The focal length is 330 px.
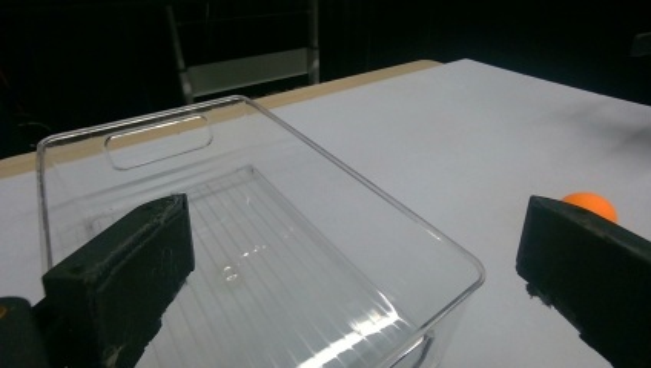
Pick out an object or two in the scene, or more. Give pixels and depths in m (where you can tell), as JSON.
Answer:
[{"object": "ball", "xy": [590, 204]}, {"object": "bin", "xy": [254, 253], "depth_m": 0.260}]

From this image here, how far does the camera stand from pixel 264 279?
0.240 meters

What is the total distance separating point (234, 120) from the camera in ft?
1.052

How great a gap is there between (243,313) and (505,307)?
17.6 cm

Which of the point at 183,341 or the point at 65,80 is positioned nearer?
the point at 183,341

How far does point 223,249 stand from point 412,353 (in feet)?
0.560

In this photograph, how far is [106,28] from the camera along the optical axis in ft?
3.591

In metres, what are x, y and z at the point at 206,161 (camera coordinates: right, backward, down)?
(-0.125, -0.349, -0.024)

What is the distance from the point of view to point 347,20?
1.941 m

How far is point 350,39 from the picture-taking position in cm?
203.0

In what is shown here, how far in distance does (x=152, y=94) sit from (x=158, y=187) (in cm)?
118.6

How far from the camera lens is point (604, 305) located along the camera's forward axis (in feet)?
0.218

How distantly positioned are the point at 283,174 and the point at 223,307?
0.431 feet

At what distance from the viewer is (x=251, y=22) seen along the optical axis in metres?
1.748

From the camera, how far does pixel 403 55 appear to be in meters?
1.454

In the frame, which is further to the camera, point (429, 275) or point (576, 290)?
point (429, 275)

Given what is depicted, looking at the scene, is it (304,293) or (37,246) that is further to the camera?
(37,246)

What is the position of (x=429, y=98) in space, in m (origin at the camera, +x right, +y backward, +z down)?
(0.163, -0.526, -0.135)
